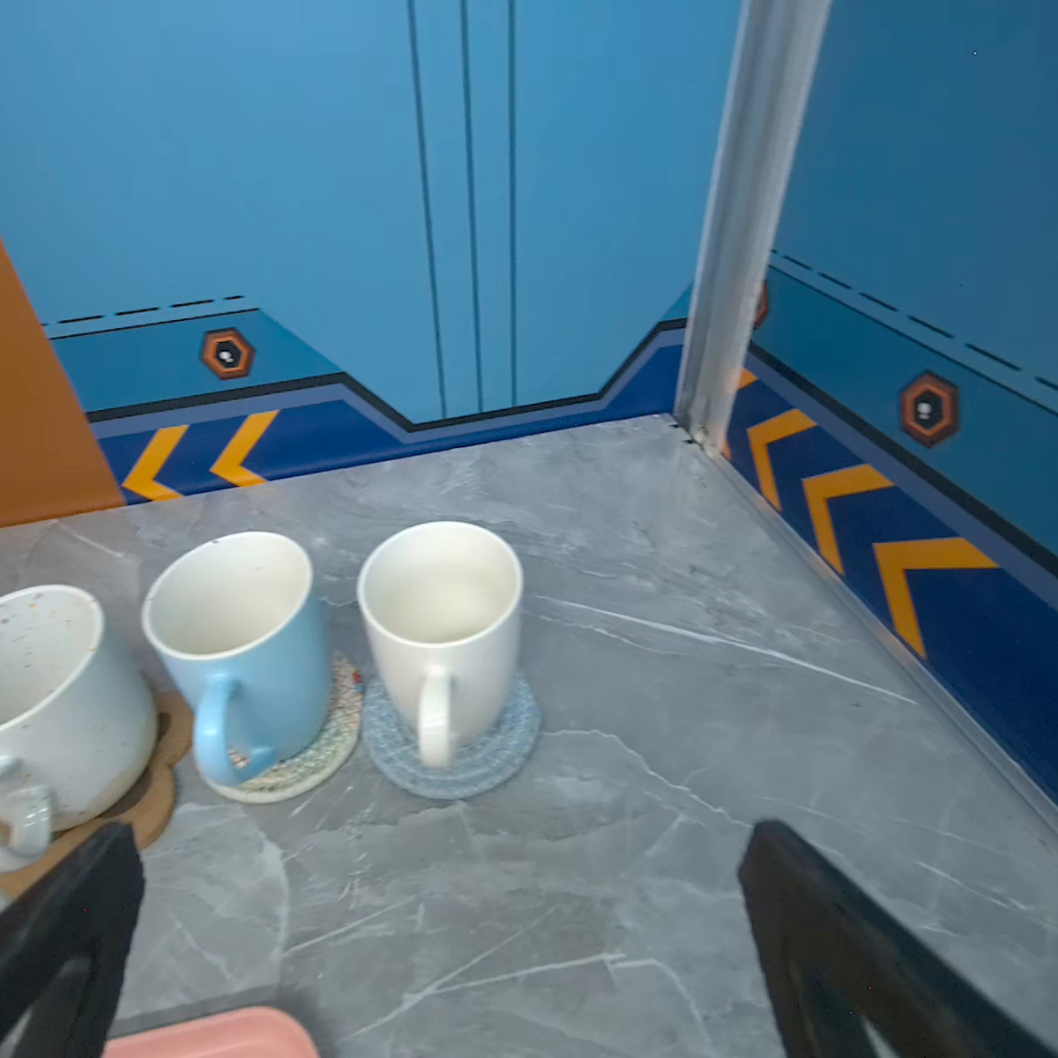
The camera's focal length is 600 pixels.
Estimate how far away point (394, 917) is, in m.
0.285
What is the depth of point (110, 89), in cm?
40.7
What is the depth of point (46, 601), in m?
0.329
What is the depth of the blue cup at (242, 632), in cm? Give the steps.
Real size ≈ 12.0 cm
Edges: (206, 543), (292, 756)
Size in pixels = sqrt((292 - 206)^2 + (756 - 543)^2) = 230 px
Distance = focal length * real size / size in pixels = 600 * 12.0 / 230 = 31.3 cm
